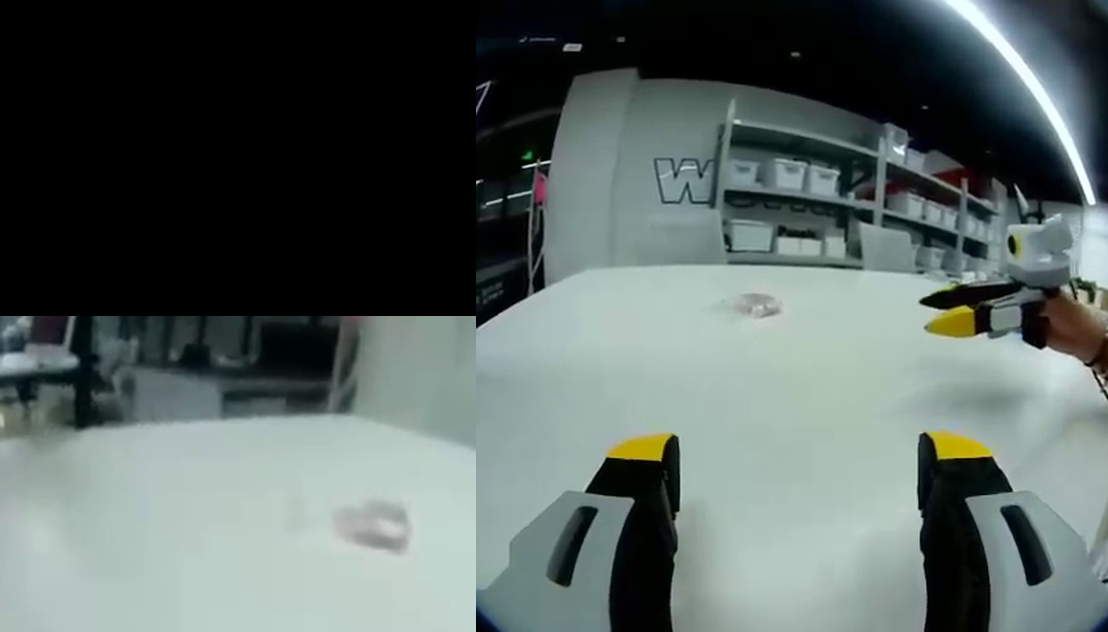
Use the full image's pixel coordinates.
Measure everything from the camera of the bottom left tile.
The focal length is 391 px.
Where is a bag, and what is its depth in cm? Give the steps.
Pixel: (372, 523)
Endpoints: (331, 514), (411, 530)
Span in pixels = √((411 − 331)² + (530 − 514)²) = 82 px
Real span ≈ 9.4 cm
Distance = focal length × real span / span in pixels = 391 × 9.4 / 82 = 44.8 cm
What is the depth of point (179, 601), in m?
0.27
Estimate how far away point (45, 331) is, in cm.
59.5
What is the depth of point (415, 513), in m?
0.47
